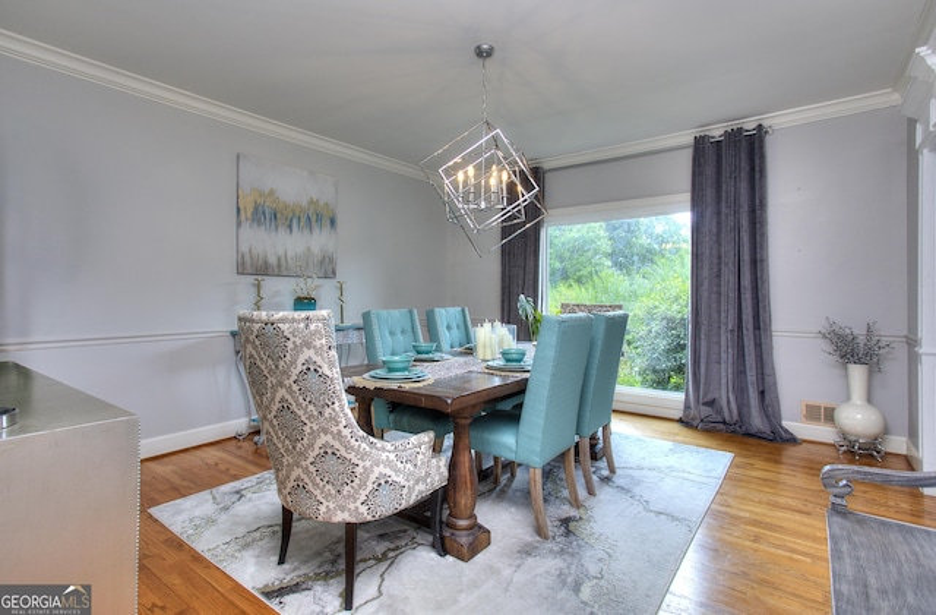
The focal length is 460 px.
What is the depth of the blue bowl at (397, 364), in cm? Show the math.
Edges: (381, 362), (412, 362)
Physical span ≈ 15.3 cm
Span in pixels = 412 - 381 = 31 px
Depth = focal length · physical span / span in pixels = 460 · 15.3 / 31 = 227.0 cm
